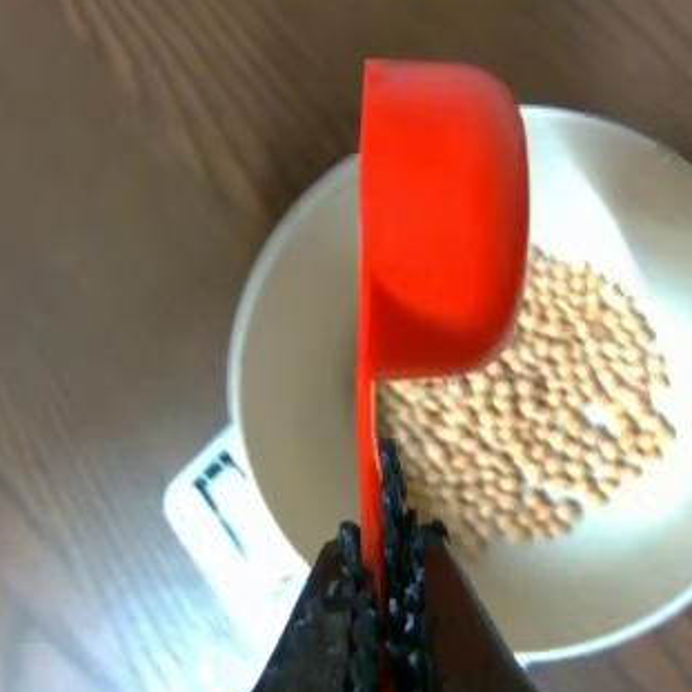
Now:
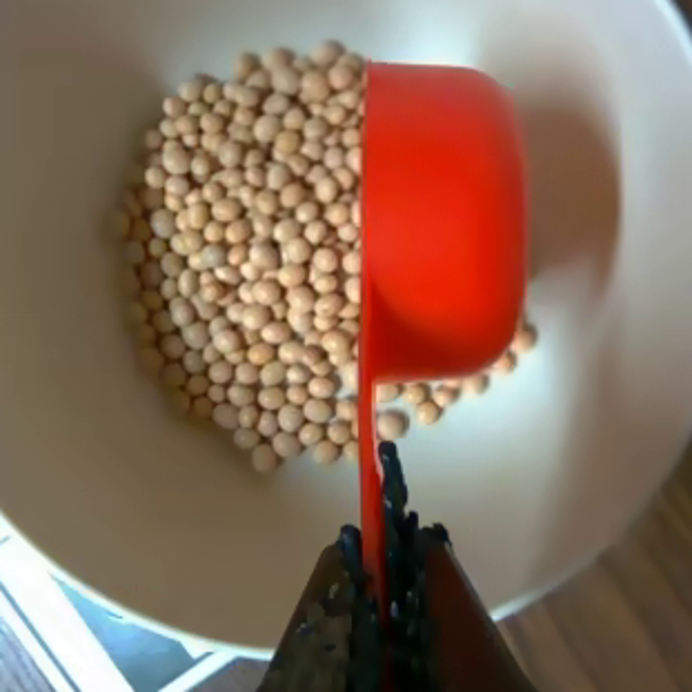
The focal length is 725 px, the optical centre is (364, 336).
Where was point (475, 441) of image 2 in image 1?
[635, 518]
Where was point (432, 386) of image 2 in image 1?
[596, 477]
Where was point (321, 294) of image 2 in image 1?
[502, 413]
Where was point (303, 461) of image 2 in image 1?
[502, 543]
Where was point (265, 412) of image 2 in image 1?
[469, 505]
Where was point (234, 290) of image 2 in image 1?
[439, 415]
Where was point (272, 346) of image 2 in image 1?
[470, 454]
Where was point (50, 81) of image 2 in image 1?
[315, 288]
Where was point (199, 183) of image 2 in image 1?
hidden
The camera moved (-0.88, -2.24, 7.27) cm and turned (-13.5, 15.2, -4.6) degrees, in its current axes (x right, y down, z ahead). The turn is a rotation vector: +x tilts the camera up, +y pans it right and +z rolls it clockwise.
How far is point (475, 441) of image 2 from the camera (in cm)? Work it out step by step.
Match in image 1: (635, 518)
Lens distortion: small
Without the rotation = (635, 518) rotated by (13.5, -15.2, 4.6) degrees = (418, 349)
Shift in y = 349 - 441 = -92 px
Pixels from centre = 349 - 336 = 13 px
Depth = (focal length * move down - pixels from centre * move ahead) / shift = (725 * (-2.24) - 13 * 7.27) / (-92) = (-1624 - 94.51) / (-92) = -1718.51 / (-92) = 18.7 cm
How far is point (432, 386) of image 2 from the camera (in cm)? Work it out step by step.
Match in image 1: (596, 477)
Lens distortion: small
Without the rotation = (596, 477) rotated by (13.5, -15.2, 4.6) degrees = (389, 311)
Shift in y = 311 - 386 = -75 px
Pixels from centre = 311 - 336 = -25 px
Depth = (focal length * move down - pixels from centre * move ahead) / shift = (725 * (-2.24) - (-25) * 7.27) / (-75) = (-1624 - (-181.75)) / (-75) = -1442.25 / (-75) = 19.2 cm
